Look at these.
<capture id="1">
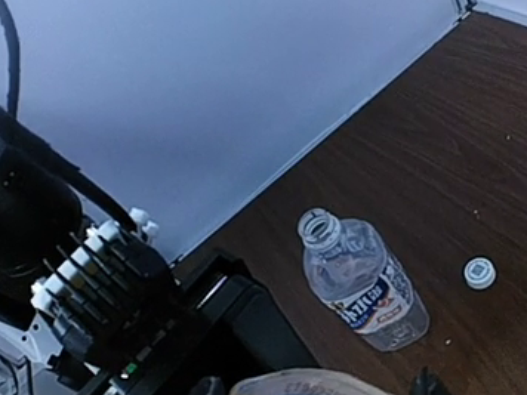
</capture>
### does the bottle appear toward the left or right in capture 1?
Right.

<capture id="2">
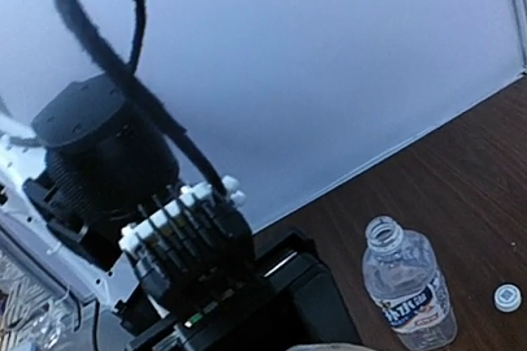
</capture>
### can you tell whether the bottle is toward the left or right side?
Right.

